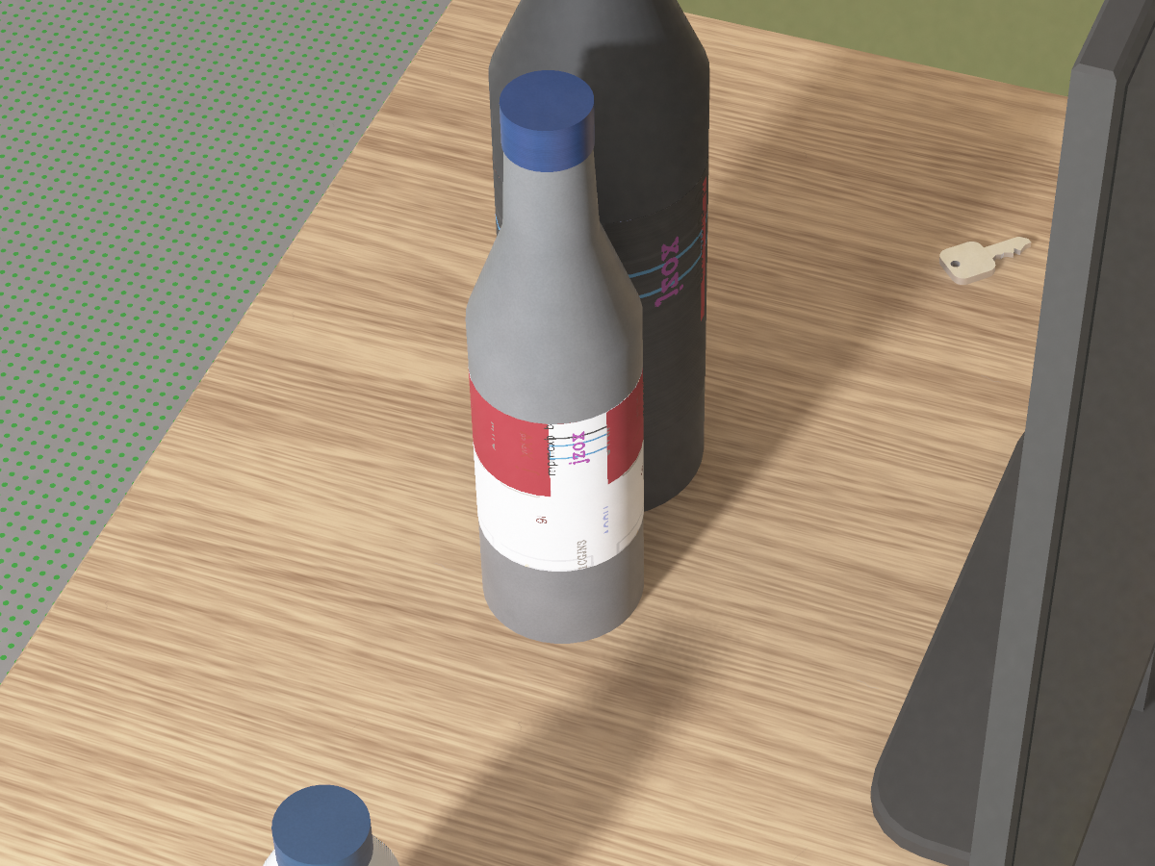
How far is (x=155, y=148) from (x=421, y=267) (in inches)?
47.72

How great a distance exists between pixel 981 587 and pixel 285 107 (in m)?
1.433

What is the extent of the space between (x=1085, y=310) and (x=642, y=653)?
540 millimetres

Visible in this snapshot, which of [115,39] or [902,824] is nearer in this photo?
[902,824]

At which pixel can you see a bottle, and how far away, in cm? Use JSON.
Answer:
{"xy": [556, 383], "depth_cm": 98.5}

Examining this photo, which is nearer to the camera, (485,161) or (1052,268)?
(1052,268)

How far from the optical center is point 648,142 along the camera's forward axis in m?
0.995

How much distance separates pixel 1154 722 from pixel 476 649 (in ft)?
0.798

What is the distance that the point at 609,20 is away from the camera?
38.37 inches

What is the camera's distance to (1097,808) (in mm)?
1013

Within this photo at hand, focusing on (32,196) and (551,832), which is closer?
(551,832)

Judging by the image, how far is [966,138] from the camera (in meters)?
1.273

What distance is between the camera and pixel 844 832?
3.349 feet

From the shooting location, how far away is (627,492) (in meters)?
1.041

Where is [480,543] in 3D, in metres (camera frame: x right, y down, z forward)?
(-0.035, 0.040, 1.079)

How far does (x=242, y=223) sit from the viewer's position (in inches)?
91.65

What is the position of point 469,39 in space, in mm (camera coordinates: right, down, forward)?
(-48, -176, 1326)

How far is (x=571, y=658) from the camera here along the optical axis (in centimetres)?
107.7
